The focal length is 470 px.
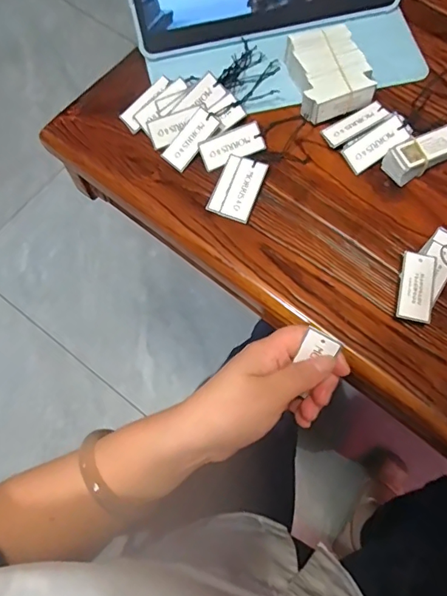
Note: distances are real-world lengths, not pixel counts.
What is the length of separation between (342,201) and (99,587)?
34.0 centimetres

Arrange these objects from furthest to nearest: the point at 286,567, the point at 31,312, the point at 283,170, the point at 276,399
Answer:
the point at 31,312 → the point at 283,170 → the point at 286,567 → the point at 276,399

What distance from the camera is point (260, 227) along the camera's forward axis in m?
0.407

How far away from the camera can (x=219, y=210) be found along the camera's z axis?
41.1cm

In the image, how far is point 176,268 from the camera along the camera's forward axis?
118.7cm

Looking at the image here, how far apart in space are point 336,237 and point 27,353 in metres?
0.888

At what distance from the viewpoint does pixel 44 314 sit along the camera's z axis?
1.141 metres

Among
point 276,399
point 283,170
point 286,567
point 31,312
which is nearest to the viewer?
point 276,399

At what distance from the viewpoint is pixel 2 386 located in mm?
1068

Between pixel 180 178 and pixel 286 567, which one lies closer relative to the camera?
pixel 286 567

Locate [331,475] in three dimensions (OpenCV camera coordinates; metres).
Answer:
(0.231, 0.380, 1.009)

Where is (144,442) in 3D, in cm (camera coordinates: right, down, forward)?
(-5.2, 9.5, 31.0)

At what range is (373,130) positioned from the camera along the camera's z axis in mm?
423

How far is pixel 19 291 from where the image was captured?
1164 millimetres

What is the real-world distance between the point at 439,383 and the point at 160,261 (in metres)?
0.899

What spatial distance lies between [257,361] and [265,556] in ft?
0.589

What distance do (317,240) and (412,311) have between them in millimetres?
97

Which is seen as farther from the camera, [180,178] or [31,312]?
[31,312]

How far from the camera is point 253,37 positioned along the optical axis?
465 mm

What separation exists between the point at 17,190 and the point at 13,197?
2.2cm

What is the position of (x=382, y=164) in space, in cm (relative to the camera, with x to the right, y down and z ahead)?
(14.3, -12.0, 42.6)

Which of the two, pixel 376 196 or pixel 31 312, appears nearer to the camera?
pixel 376 196

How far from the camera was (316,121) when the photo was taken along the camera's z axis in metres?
0.434
